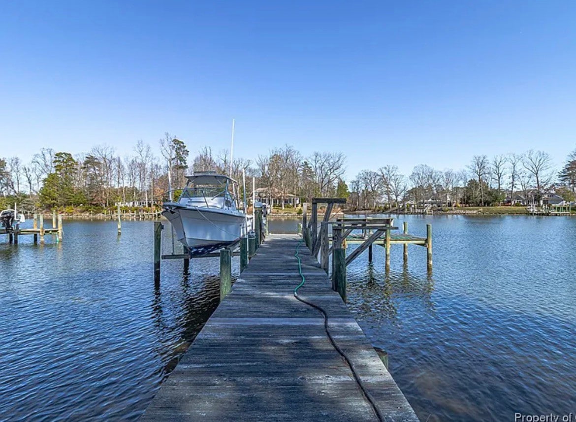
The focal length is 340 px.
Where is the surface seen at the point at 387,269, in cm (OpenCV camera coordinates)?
(488, 284, 1652)

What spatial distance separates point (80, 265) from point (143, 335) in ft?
39.1

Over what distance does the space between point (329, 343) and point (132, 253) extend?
68.2ft

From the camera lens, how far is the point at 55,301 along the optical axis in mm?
11547

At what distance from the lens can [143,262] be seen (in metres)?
18.9

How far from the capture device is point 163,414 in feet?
9.05

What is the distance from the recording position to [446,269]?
16609mm

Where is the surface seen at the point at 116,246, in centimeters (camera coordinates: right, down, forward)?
(-1283, 265, 2523)

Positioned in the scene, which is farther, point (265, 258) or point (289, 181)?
point (289, 181)

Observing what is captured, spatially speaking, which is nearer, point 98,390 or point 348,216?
point 98,390

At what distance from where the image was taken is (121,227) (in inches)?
1622

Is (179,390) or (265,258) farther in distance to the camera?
(265,258)

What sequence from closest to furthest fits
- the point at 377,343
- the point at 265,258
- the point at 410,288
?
1. the point at 377,343
2. the point at 265,258
3. the point at 410,288

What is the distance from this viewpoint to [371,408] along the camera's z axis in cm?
282

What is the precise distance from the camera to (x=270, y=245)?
14.5 meters

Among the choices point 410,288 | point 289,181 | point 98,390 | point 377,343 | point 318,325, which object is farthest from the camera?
point 289,181

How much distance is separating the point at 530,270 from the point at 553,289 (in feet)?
12.7

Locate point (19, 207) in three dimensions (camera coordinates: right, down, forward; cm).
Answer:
(-4718, -69, 5928)

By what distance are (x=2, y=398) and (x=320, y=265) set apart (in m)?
7.17

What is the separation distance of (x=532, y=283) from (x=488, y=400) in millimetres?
10044

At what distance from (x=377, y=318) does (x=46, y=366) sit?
813 centimetres

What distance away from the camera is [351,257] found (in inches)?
529

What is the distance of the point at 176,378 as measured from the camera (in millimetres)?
3344
